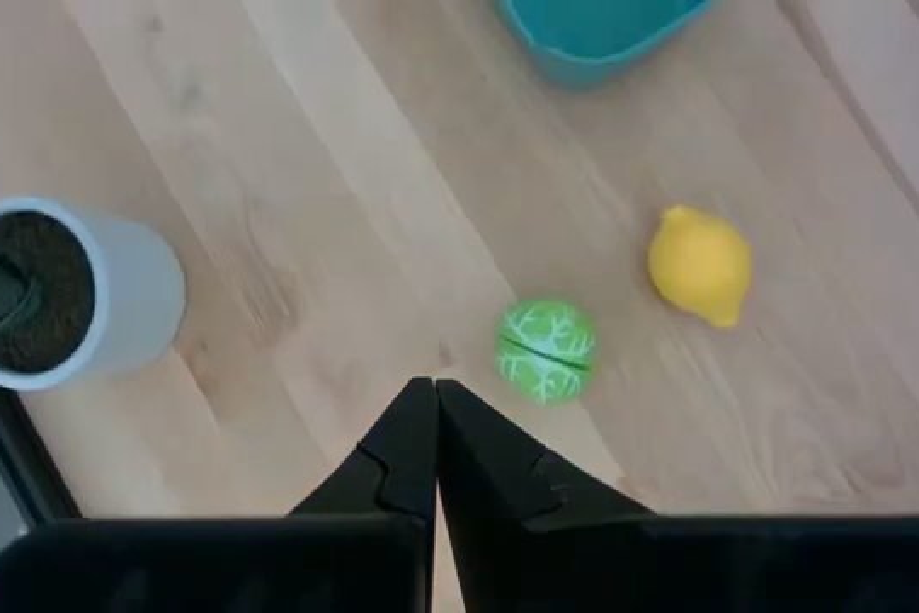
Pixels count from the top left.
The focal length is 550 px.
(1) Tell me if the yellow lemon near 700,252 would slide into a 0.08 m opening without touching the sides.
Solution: Yes
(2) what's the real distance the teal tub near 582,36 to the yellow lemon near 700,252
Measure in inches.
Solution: They're about 5.2 in apart.
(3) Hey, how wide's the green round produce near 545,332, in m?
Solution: Around 0.045 m, I'd say.
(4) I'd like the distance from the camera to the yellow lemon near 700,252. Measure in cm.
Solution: Somewhere near 25.1 cm.
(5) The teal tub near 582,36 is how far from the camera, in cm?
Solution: 29.1 cm, roughly.
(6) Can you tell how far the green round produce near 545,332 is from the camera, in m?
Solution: 0.262 m or so.
